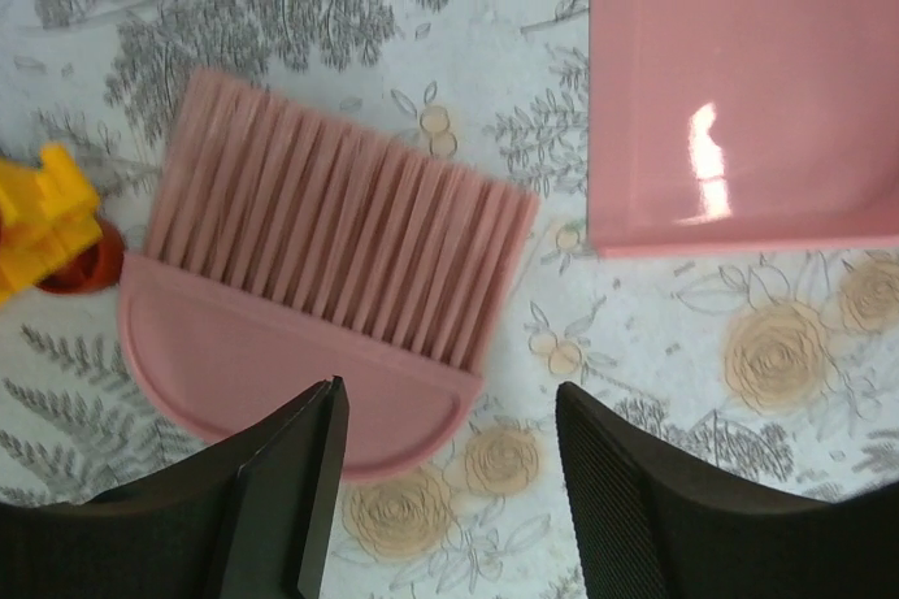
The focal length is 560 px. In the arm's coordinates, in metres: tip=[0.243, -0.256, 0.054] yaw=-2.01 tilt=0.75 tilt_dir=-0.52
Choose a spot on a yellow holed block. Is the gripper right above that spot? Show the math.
Yellow holed block: pixel (46, 198)
Spot straight below the gripper: (441, 360)
Offset right in the picture ≈ -0.105 m
Offset up in the picture ≈ 0.050 m
Picture right, in the arm's axes = (cos(yaw), sin(yaw)) = (cos(-2.01), sin(-2.01)) = (-0.425, -0.905)
Picture up, in the arm's axes = (-sin(yaw), cos(yaw)) = (0.905, -0.425)
Move = offset right × picture right + offset up × picture up = -0.105 × (-0.425, -0.905) + 0.050 × (0.905, -0.425) = (0.090, 0.074) m
Goal = tip + move = (0.243, -0.256) + (0.090, 0.074) = (0.333, -0.182) m
Distance to move = √(0.090² + 0.074²) = 0.117 m
Lined up (within 0.02 m)? 0.117 ≥ 0.02, so no
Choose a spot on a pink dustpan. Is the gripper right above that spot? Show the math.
Pink dustpan: pixel (799, 116)
Spot straight below the gripper: (441, 360)
Offset right in the picture ≈ 0.122 m
Offset up in the picture ≈ 0.082 m
Picture right, in the arm's axes = (cos(yaw), sin(yaw)) = (cos(-2.01), sin(-2.01)) = (-0.425, -0.905)
Picture up, in the arm's axes = (-sin(yaw), cos(yaw)) = (0.905, -0.425)
Move = offset right × picture right + offset up × picture up = 0.122 × (-0.425, -0.905) + 0.082 × (0.905, -0.425) = (0.022, -0.145) m
Goal = tip + move = (0.243, -0.256) + (0.022, -0.145) = (0.265, -0.401) m
Distance to move = √(0.022² + (-0.145)²) = 0.147 m
Lined up (within 0.02 m)? 0.147 ≥ 0.02, so no
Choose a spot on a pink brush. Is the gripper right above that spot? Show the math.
Pink brush: pixel (321, 269)
Spot straight below the gripper: (441, 360)
Offset right in the picture ≈ -0.040 m
Offset up in the picture ≈ 0.030 m
Picture right, in the arm's axes = (cos(yaw), sin(yaw)) = (cos(-2.01), sin(-2.01)) = (-0.425, -0.905)
Picture up, in the arm's axes = (-sin(yaw), cos(yaw)) = (0.905, -0.425)
Move = offset right × picture right + offset up × picture up = -0.040 × (-0.425, -0.905) + 0.030 × (0.905, -0.425) = (0.044, 0.023) m
Goal = tip + move = (0.243, -0.256) + (0.044, 0.023) = (0.287, -0.233) m
Distance to move = √(0.044² + 0.023²) = 0.050 m
Lined up (within 0.02 m)? 0.050 ≥ 0.02, so no
